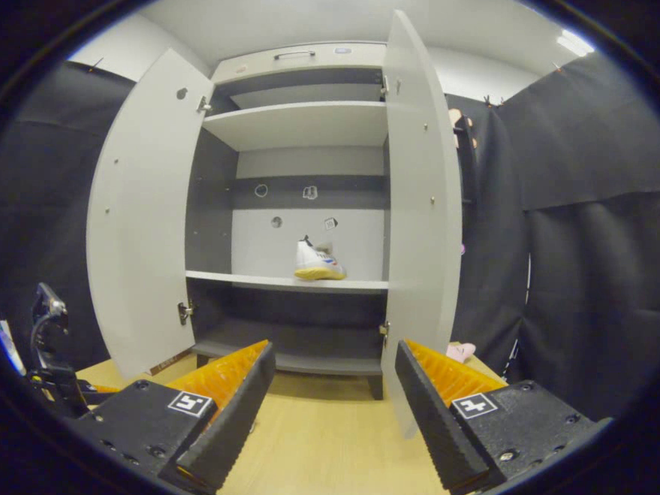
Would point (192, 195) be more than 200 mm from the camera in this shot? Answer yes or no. Yes
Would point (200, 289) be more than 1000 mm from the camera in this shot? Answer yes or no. No
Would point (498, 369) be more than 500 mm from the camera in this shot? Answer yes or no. Yes
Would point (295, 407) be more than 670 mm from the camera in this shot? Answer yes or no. No
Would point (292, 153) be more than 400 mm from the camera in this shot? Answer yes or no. Yes
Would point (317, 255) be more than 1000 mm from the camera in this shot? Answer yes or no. No
